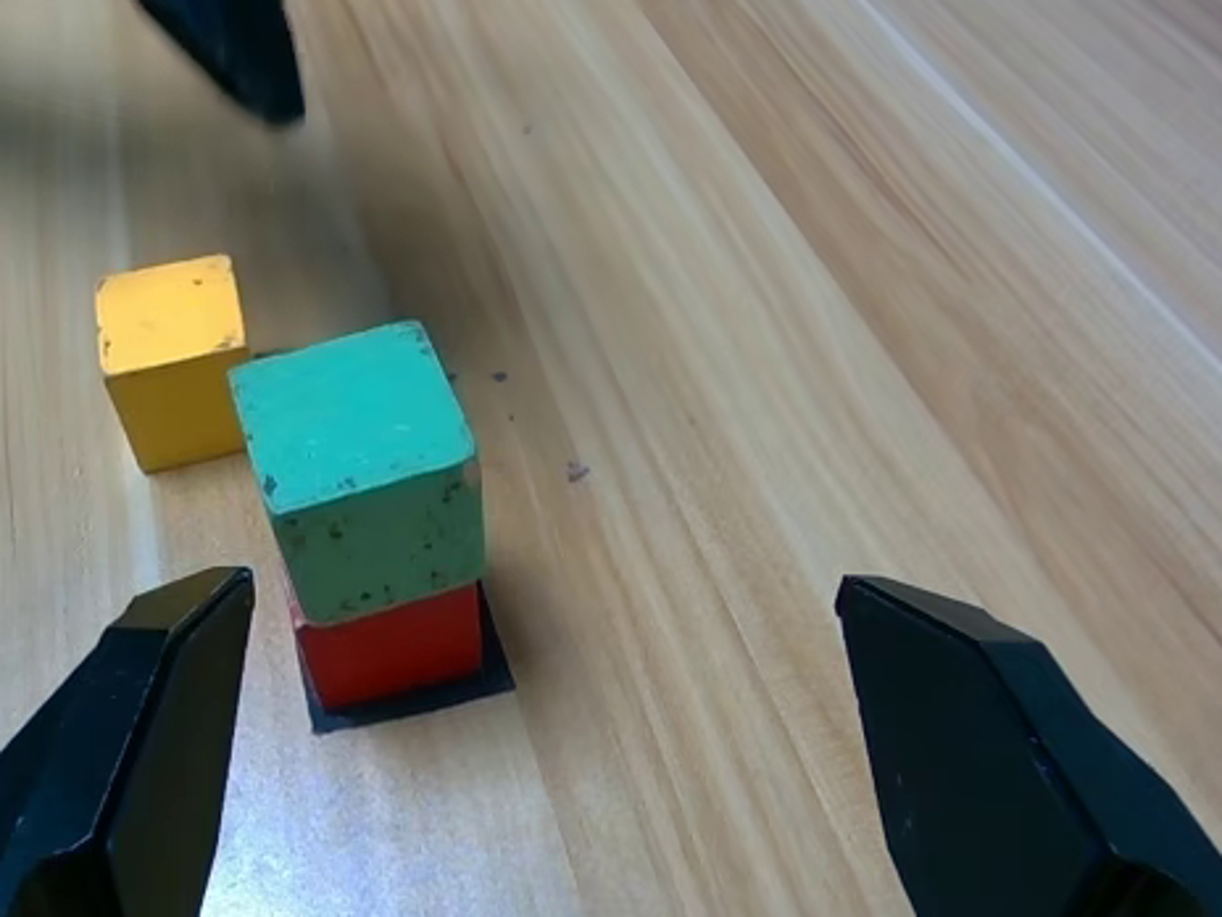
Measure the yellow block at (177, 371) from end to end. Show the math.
True size: about 5.5 cm
Edge pixels: (156, 266), (195, 460)
Size in the image = sqrt((195 - 156)^2 + (460 - 266)^2) = 198 px
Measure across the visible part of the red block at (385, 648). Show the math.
True size: about 4.2 cm
Edge pixels: (302, 651), (481, 645)
Size in the image = sqrt((481 - 302)^2 + (651 - 645)^2) = 179 px
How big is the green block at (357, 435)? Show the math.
True size: about 5.5 cm
Edge pixels: (329, 343), (408, 600)
Size in the image = sqrt((408 - 329)^2 + (600 - 343)^2) = 269 px
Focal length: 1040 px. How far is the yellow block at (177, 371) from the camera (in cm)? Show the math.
Depth = focal length * true size / size in the image = 1040 * 5.5 / 198 = 28.9 cm
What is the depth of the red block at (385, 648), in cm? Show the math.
Depth = focal length * true size / size in the image = 1040 * 4.2 / 179 = 24.4 cm
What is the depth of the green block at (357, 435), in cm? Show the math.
Depth = focal length * true size / size in the image = 1040 * 5.5 / 269 = 21.3 cm
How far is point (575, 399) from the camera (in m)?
0.304
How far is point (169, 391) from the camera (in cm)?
27.3
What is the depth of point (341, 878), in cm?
22.4
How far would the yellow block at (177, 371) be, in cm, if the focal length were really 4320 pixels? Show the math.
Depth = focal length * true size / size in the image = 4320 * 5.5 / 198 = 120.0 cm
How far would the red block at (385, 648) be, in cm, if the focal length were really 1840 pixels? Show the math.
Depth = focal length * true size / size in the image = 1840 * 4.2 / 179 = 43.2 cm
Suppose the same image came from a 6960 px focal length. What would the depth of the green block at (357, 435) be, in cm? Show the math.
Depth = focal length * true size / size in the image = 6960 * 5.5 / 269 = 142.3 cm
